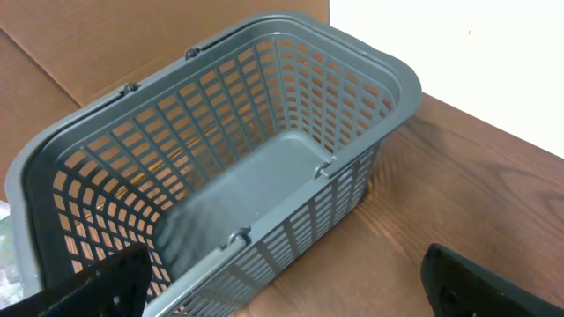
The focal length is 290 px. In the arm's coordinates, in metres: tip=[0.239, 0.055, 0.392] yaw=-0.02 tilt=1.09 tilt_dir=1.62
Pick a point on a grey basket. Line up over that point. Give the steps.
Grey basket: pixel (387, 65)
Spot straight below the gripper: below the image
Error right in the image: about 0.107 m
Error up in the image: about 0.258 m
Image right, in the arm's axes = (cos(yaw), sin(yaw)) = (cos(-0.02), sin(-0.02)) = (1.000, -0.020)
Image up, in the arm's axes = (-sin(yaw), cos(yaw)) = (0.020, 1.000)
Move = error right * image right + error up * image up = 0.107 * (1.000, -0.020) + 0.258 * (0.020, 1.000) = (0.112, 0.256) m
New position = tip + move = (0.239, 0.055) + (0.112, 0.256) = (0.351, 0.311) m
Length of the move = sqrt(0.112^2 + 0.256^2) = 0.279 m
Lined up before the move (within 0.02 m)? 0.279 >= 0.02, so no
